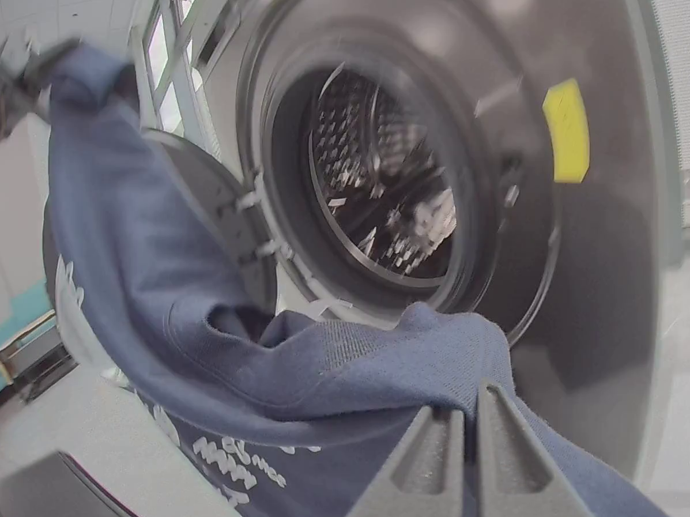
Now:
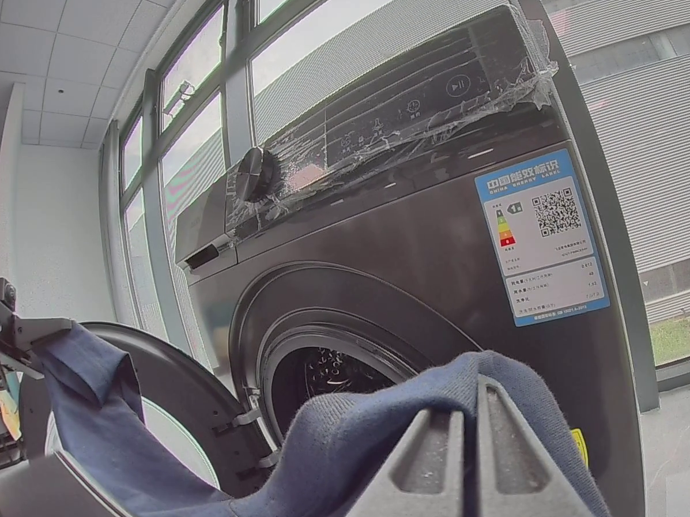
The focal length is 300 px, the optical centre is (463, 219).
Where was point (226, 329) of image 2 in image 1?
[232, 104]
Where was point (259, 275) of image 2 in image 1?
[257, 24]
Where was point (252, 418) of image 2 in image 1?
[255, 199]
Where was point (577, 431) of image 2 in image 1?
[573, 89]
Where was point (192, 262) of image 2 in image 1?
[204, 57]
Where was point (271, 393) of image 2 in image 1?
[269, 157]
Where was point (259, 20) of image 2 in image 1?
out of view
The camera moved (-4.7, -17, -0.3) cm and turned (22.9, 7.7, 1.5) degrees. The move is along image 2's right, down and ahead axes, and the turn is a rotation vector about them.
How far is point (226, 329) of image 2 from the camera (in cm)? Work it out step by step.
In image 1: (232, 104)
Lens distortion: too large to triangulate
Estimated depth ≈ 34.4 cm
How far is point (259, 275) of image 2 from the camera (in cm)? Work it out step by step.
In image 1: (257, 24)
Lens distortion: too large to triangulate
Estimated depth ≈ 30.2 cm
